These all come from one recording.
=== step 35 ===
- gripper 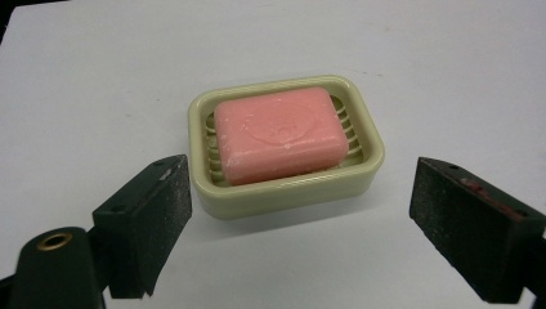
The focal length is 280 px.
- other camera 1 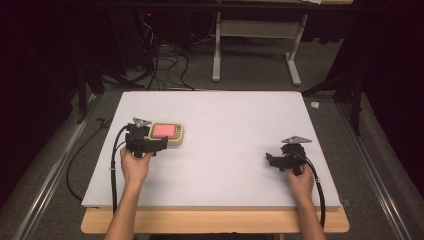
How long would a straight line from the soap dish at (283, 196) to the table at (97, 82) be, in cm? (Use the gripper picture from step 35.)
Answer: ~19.5 cm
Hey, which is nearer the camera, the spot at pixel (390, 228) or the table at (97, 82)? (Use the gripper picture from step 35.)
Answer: the spot at pixel (390, 228)
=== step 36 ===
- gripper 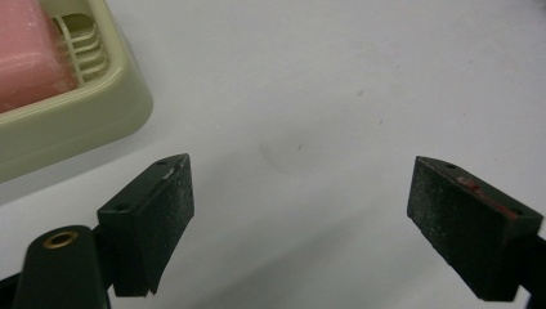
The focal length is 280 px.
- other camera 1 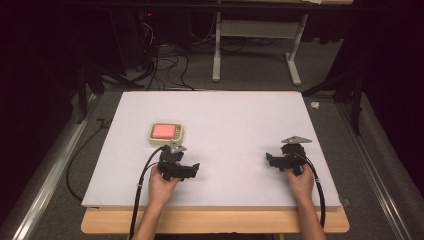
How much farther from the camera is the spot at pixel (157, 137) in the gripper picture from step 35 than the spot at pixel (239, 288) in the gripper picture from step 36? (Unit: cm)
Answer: 9.7 cm
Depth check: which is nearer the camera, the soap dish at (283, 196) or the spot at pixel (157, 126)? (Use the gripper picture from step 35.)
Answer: the soap dish at (283, 196)
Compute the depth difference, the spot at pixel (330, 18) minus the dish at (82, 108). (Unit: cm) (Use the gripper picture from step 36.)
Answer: ~7.8 cm
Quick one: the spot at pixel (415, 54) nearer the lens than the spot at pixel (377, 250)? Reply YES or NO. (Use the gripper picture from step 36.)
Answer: NO
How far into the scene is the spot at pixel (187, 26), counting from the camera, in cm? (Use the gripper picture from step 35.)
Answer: ~28.1 cm
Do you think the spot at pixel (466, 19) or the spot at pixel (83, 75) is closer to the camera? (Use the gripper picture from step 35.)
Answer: the spot at pixel (83, 75)
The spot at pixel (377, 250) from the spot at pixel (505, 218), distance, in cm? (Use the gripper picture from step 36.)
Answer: ~7.4 cm
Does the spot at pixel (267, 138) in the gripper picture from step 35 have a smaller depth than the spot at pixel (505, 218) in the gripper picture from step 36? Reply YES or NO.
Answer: NO
